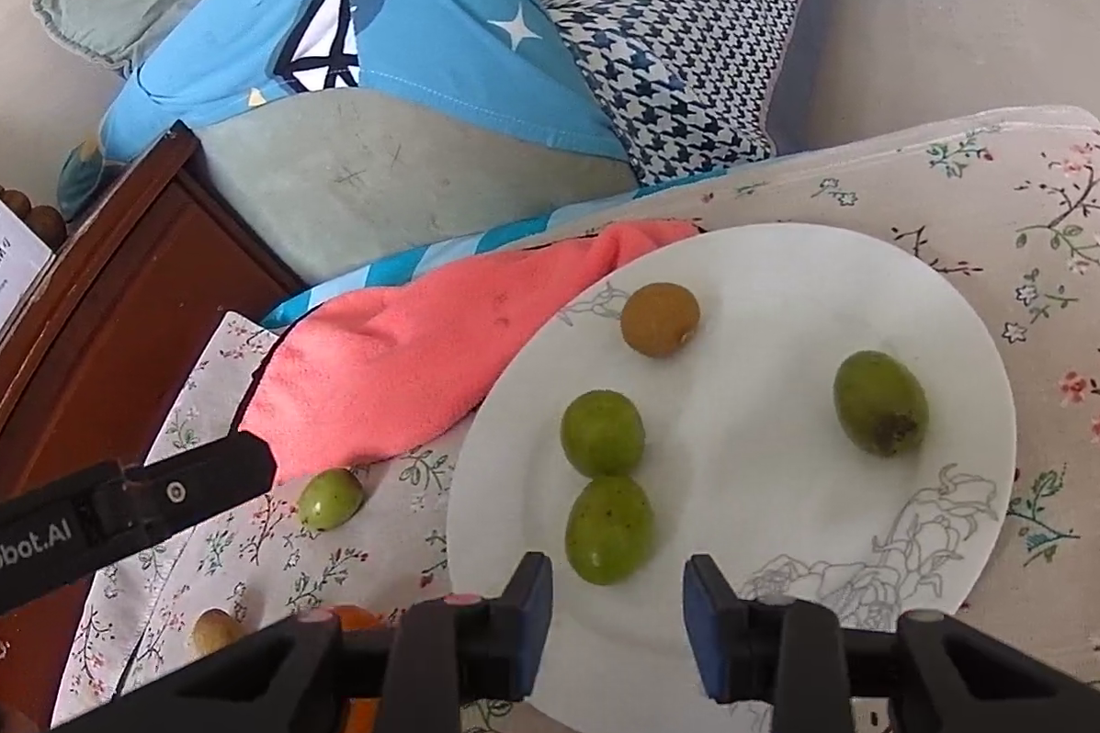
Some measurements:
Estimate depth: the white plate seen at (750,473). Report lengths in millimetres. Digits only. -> 226
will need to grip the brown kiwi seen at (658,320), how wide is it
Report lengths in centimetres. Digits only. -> 2.9
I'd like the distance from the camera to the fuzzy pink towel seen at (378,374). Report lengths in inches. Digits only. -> 13.0
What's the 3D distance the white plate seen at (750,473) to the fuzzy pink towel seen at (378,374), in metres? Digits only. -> 0.197
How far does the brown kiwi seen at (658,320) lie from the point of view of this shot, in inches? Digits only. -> 10.4
